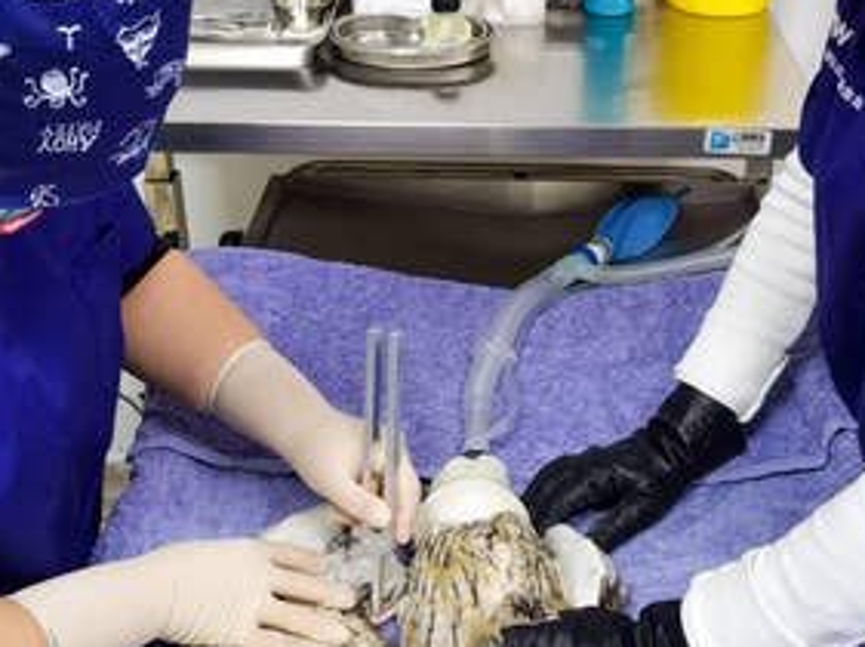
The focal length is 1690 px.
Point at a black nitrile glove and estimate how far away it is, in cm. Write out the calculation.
Position in the image: (638, 469)
Edge pixels: (534, 522), (740, 420)
Size in pixels = √((740 − 534)² + (522 − 420)²) = 230 px
Real size ≈ 17.3 cm
Depth = focal length × real size / size in pixels = 1690 × 17.3 / 230 = 127.1 cm
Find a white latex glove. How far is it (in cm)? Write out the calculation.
Position in the image: (189, 605)
Edge pixels: (16, 602), (349, 593)
Size in pixels = √((349 − 16)² + (602 − 593)²) = 333 px
Real size ≈ 21.6 cm
Depth = focal length × real size / size in pixels = 1690 × 21.6 / 333 = 109.6 cm
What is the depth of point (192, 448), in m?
1.30
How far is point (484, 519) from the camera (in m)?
1.17
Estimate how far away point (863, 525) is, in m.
1.03
